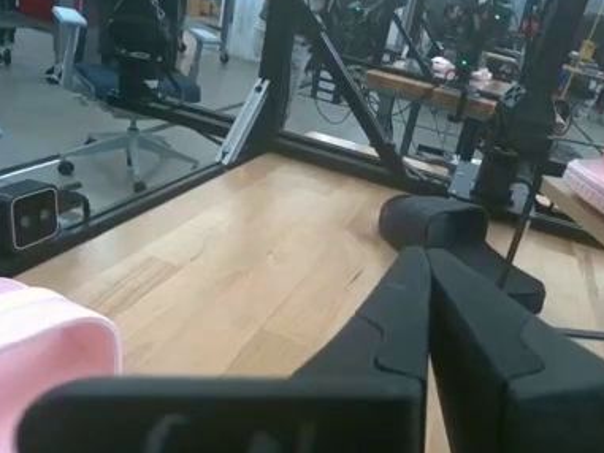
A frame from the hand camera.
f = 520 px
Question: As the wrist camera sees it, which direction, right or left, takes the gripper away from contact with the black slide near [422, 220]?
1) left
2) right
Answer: 1) left

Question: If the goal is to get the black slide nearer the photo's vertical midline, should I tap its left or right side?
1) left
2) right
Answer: 2) right

